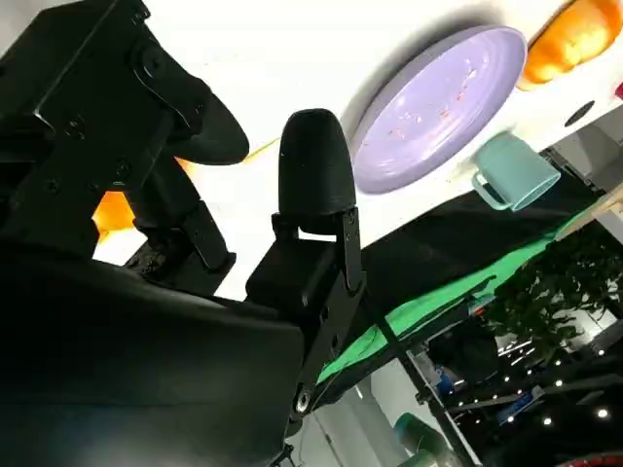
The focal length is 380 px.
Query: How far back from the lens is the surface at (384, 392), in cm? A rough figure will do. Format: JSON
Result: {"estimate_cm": 174}
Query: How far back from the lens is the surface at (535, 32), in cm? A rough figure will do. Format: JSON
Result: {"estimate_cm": 37}
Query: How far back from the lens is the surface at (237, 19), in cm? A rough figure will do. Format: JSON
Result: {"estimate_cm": 20}
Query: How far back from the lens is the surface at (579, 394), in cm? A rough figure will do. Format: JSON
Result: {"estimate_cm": 470}
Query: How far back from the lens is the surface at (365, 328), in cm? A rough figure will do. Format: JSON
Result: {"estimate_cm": 85}
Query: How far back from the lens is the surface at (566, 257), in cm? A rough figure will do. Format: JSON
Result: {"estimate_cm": 350}
